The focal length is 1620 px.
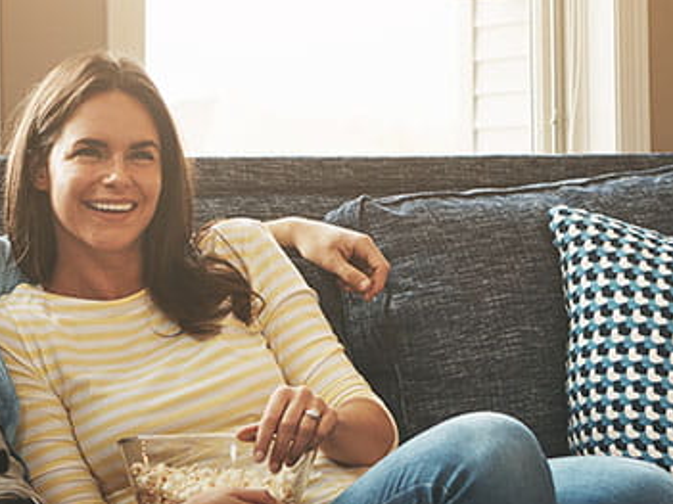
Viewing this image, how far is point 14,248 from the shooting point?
200 centimetres

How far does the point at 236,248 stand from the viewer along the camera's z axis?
6.74 ft

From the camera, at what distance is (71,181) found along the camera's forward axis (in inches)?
75.8

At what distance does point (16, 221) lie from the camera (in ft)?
6.53

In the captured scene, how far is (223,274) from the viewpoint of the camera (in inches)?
78.7

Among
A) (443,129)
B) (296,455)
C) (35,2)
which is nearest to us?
(296,455)

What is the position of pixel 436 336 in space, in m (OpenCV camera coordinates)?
(0.14, 0.12, 2.23)

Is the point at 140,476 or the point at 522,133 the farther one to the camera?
the point at 522,133

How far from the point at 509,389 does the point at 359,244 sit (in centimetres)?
30

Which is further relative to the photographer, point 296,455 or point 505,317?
point 505,317

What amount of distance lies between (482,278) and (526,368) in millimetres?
140

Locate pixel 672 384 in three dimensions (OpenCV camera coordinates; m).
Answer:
(0.45, 0.18, 2.16)

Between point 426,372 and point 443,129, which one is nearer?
point 426,372

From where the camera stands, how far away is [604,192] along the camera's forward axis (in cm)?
246

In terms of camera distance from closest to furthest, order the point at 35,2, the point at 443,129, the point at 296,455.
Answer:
the point at 296,455
the point at 35,2
the point at 443,129

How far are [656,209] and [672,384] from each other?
39cm

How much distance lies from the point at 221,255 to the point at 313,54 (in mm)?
1007

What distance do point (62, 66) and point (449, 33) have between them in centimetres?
128

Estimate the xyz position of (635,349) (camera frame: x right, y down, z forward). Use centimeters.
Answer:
(41, 13, 218)

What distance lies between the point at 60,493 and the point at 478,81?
162 cm

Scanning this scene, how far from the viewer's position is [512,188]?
2.48 m

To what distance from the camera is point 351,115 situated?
3.04 metres

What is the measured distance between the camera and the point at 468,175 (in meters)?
2.56
